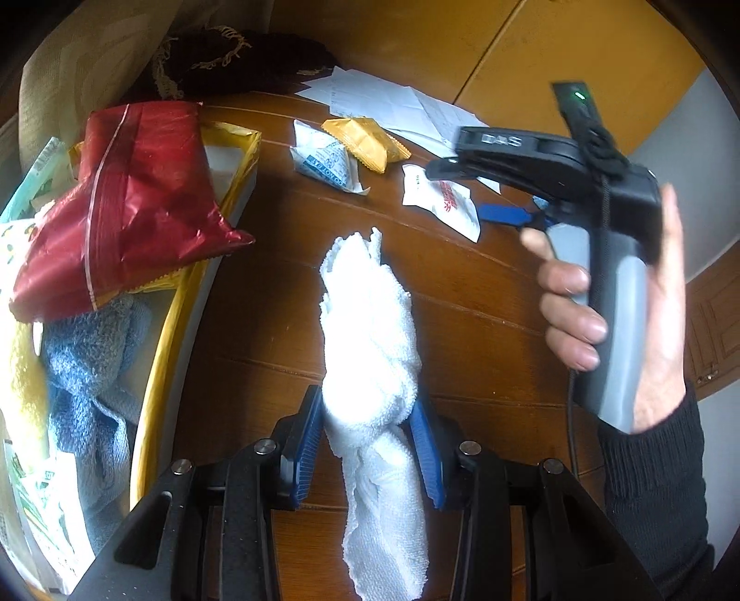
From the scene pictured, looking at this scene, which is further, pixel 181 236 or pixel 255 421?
pixel 255 421

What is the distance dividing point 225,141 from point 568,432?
13.21 inches

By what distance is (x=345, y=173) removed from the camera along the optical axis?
0.614ft

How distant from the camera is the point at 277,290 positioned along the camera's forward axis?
0.149m

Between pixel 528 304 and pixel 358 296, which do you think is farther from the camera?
pixel 528 304

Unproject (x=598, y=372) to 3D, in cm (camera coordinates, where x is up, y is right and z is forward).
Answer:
(-2.8, 12.2, 11.0)

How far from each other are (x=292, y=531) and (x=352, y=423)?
6.4cm

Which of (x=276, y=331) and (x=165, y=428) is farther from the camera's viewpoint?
(x=276, y=331)

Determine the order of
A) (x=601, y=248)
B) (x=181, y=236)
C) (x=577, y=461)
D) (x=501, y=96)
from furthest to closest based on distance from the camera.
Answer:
(x=501, y=96) > (x=577, y=461) > (x=601, y=248) > (x=181, y=236)

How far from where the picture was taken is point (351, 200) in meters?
0.200

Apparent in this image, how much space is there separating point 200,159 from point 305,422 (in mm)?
103

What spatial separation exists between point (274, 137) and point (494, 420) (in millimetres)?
288

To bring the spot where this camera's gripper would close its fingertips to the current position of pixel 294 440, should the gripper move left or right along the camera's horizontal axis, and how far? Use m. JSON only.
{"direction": "left", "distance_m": 0.021}

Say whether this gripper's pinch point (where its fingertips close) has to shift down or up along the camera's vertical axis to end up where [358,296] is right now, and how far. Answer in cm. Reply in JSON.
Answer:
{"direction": "up", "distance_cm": 4.4}

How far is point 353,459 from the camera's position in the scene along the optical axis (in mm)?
103

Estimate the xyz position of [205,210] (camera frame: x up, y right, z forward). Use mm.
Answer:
(34, -50, 74)

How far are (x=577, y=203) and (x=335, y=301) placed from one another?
0.146 metres

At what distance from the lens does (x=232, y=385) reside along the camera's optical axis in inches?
4.74

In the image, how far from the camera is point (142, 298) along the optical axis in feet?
0.307

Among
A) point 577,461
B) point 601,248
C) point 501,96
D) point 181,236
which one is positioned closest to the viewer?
point 181,236

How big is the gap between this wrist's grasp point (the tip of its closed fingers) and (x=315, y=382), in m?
0.025

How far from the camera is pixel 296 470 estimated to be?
2.71 inches

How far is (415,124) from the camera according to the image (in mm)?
308

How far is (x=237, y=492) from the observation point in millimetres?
55

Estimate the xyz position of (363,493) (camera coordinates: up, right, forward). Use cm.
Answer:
(-6.8, -0.1, 9.7)

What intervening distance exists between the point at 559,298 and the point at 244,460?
0.164 metres

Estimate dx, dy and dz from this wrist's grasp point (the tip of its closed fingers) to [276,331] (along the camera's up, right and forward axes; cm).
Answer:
(2.8, -4.4, 0.9)
